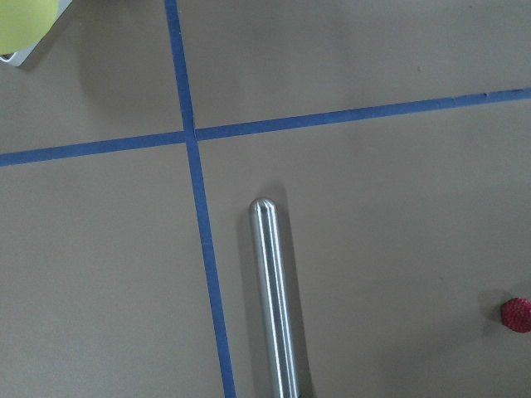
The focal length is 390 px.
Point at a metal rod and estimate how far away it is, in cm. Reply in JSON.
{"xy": [264, 219], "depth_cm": 32.6}
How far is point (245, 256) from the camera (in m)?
0.336
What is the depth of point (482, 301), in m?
0.359
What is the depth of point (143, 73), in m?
0.316
